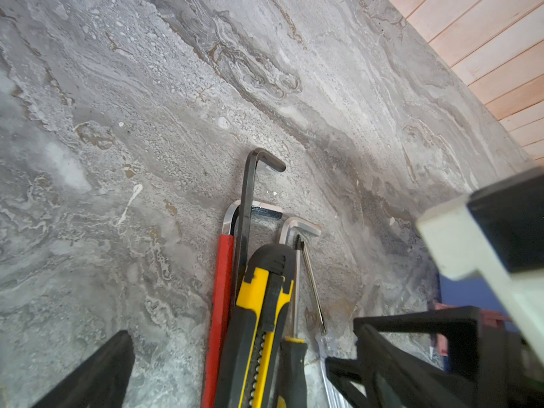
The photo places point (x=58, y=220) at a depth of 4.6in.
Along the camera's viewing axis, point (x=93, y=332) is 4.5in out.
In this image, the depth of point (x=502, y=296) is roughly 4.1in.
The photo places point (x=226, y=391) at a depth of 4.9in.
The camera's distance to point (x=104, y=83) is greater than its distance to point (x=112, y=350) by 2.9in.
